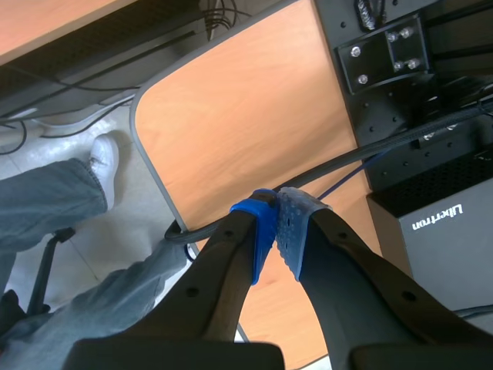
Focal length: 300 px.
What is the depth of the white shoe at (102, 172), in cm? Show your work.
Physical size ≈ 6.9 cm
Endpoints: (92, 172), (115, 172)
Size in pixels = 115 − 92 = 23 px
Distance = focal length × physical size ÷ size in pixels = 300 × 6.9 ÷ 23 = 90.0 cm
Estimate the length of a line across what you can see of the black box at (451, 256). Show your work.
Physical size ≈ 17.5 cm
Endpoints: (428, 170), (466, 307)
Size in pixels = √((466 − 428)² + (307 − 170)²) = 142 px
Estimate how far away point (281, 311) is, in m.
0.443
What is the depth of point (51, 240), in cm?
106.3
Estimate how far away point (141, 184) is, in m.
1.070
